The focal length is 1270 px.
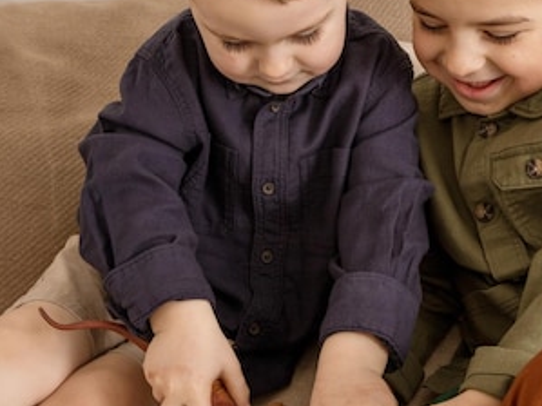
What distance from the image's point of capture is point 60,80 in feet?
5.34

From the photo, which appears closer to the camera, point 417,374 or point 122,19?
point 417,374

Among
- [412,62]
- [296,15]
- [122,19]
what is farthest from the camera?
[122,19]

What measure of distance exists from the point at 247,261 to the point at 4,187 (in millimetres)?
378

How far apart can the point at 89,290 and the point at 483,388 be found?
0.46 meters

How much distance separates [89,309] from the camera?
1.35m

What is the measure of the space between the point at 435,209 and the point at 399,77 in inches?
5.6

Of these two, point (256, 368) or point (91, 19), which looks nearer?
point (256, 368)

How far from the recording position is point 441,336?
4.45 feet

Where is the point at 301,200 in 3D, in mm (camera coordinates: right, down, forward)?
(32, -3, 1301)

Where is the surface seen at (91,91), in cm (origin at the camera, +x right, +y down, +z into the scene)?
(-23, -14, 163)

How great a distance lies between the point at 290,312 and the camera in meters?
1.32

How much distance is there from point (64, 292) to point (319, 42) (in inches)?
15.1

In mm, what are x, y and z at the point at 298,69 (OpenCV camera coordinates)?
(26, -127, 1208)

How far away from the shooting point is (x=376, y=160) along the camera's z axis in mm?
1269

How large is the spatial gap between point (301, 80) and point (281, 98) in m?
0.04

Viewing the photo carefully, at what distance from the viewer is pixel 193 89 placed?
4.21 feet

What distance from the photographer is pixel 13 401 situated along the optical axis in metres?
1.22

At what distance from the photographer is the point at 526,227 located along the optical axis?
125 centimetres

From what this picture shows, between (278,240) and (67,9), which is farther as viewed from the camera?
(67,9)

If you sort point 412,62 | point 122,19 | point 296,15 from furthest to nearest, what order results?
point 122,19
point 412,62
point 296,15

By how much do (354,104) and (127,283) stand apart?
11.2 inches

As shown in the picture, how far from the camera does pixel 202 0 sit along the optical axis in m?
1.14
